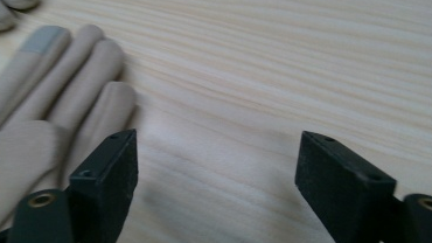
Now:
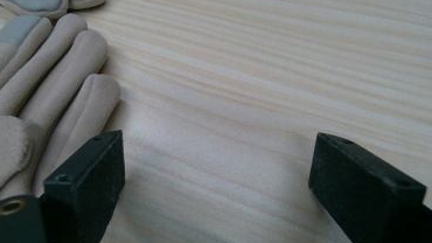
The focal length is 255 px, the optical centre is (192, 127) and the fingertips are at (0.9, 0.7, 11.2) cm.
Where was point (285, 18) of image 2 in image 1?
[290, 27]
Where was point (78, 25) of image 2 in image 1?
[97, 34]
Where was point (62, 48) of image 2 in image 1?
[82, 57]
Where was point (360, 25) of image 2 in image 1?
[362, 34]
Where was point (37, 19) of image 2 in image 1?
[60, 29]
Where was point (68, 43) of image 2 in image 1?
[87, 52]
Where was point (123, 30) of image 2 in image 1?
[137, 40]
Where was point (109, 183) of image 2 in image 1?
[126, 180]
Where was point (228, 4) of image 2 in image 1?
[235, 13]
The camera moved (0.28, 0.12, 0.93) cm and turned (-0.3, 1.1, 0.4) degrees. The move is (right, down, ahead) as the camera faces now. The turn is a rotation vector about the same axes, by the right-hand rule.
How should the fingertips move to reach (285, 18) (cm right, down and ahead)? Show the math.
Match in image 1: (290, 27)
Lens distortion: small
Corrected for the turn = (290, 27) rotated by (0.3, -1.1, -0.4) degrees = (284, 26)
Disparity in y = 26 - 18 = 8 px, too small to triangulate
Estimated depth ≈ 15.1 cm
Right of the camera = (x - centre x) × depth / focal length = (285 - 192) × 15.1 / 255 = 5.5 cm
Down from the camera = (y - centre y) × depth / focal length = (18 - 127) × 15.1 / 255 = -6.5 cm
From the fingertips = (right, down, depth) - fingertips = (5.5, -6.5, 15.1) - (0.9, 0.7, 11.2) = (4.6, -7.2, 3.9) cm
Would the fingertips close on that exact spot? no
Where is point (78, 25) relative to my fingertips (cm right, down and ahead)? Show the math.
Match in image 1: (97, 34)
Lens distortion: small
Corrected for the turn = (97, 34) rotated by (0.3, -1.1, -0.4) degrees = (91, 32)
Disparity in x = 91 - 78 = 13 px
Pixels from centre = 91 - 192 = -101 px
Depth = (focal length × move right - pixels from centre × move ahead) / disparity = (255 × 0.28 - (-101) × 0.93) / 13 = (71.4 - (-93.93)) / 13 = 165.33 / 13 = 12.7 cm
Right of the camera = (x - centre x) × depth / focal length = (78 - 192) × 12.7 / 255 = -5.7 cm
Down from the camera = (y - centre y) × depth / focal length = (25 - 127) × 12.7 / 255 = -5.1 cm
From the fingertips = (right, down, depth) - fingertips = (-5.7, -5.1, 12.7) - (0.9, 0.7, 11.2) = (-6.6, -5.8, 1.5) cm
Would the fingertips close on that exact spot? no
